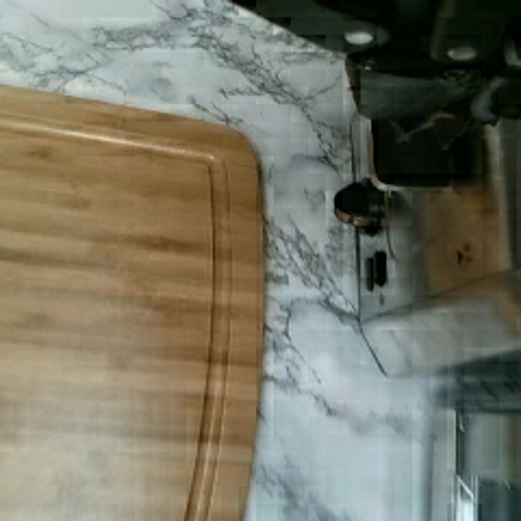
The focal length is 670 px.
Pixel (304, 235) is 0 cm above the countertop.
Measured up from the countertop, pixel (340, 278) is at 0 cm.
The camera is 35 cm above the countertop.
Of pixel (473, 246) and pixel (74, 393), pixel (74, 393) is lower.
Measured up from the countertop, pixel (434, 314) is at 11 cm.
